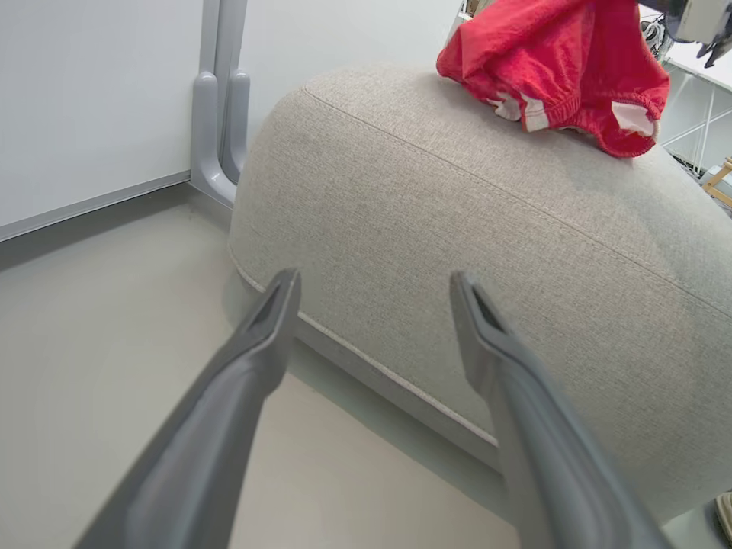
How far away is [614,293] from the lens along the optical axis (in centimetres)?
27.8

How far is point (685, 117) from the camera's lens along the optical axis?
122.56 inches

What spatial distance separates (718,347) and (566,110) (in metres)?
0.218

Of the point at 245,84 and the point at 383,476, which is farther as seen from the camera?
the point at 245,84

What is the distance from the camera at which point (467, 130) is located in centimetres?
32.3

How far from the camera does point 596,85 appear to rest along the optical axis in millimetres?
328

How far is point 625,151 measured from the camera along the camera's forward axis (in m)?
0.365

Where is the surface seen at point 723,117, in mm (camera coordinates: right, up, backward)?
(3003, 1313, -2954)

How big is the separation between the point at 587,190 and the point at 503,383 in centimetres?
29.5

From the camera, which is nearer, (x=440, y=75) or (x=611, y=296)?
(x=611, y=296)

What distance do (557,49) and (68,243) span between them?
640mm

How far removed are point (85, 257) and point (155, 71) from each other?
27.3cm

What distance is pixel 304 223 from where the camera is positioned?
35.1 cm

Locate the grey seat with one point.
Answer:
(486, 268)

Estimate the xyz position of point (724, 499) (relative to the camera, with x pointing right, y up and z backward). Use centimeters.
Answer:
(52.5, -33.1, -52.3)

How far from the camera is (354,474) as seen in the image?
422 millimetres

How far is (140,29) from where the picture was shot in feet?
1.383
